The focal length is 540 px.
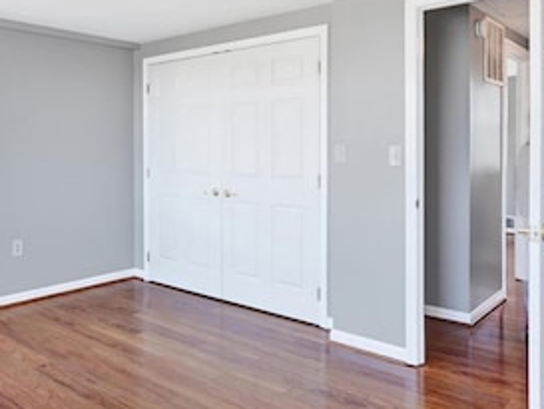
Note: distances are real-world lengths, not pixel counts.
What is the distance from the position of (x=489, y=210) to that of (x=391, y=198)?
1.63 meters

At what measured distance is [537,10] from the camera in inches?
84.0

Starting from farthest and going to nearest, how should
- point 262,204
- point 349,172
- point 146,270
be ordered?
point 146,270 > point 262,204 > point 349,172

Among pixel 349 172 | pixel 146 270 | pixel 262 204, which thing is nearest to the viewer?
pixel 349 172

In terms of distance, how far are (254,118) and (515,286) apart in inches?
120

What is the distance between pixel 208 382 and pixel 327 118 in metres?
1.91

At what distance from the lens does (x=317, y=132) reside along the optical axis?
3.95m

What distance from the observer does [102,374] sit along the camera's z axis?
3.07 metres

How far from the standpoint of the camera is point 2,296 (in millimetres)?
4165

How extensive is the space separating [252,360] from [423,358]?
1022 millimetres

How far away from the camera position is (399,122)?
11.0ft

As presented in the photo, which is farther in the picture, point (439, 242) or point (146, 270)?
point (146, 270)

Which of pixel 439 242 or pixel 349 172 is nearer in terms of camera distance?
pixel 349 172

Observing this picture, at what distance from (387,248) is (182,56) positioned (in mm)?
2469

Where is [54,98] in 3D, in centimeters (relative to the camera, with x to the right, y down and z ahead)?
(-189, -92, 438)

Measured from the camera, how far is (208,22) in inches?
167

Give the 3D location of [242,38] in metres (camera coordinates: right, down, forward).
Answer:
(-0.26, -1.35, 4.27)

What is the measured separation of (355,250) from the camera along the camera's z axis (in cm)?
364

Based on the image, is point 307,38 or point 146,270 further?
point 146,270

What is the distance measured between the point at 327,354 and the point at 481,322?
4.86 feet

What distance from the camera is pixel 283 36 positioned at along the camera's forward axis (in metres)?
4.02

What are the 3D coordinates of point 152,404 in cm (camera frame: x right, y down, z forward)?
(-62, 99, 277)

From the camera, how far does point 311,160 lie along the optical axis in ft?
13.2
